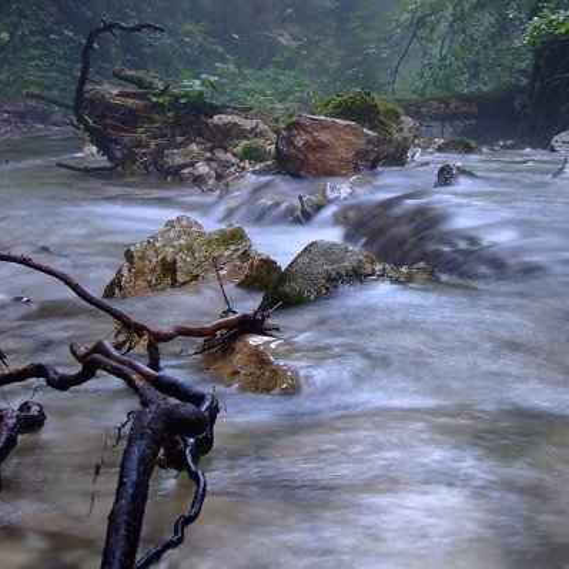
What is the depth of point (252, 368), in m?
2.963
